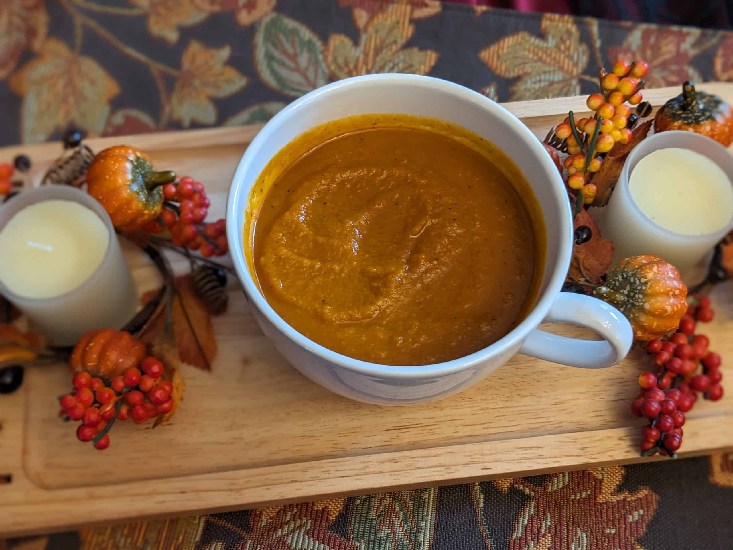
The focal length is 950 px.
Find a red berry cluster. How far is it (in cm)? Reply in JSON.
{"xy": [677, 381], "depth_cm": 36.7}
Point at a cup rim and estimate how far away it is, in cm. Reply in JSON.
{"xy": [379, 367], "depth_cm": 30.1}
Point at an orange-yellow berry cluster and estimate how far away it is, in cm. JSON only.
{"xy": [605, 124], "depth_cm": 35.6}
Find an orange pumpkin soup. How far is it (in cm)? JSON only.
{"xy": [396, 240], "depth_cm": 34.7}
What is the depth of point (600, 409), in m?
0.359
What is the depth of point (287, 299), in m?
0.333
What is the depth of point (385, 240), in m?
0.347
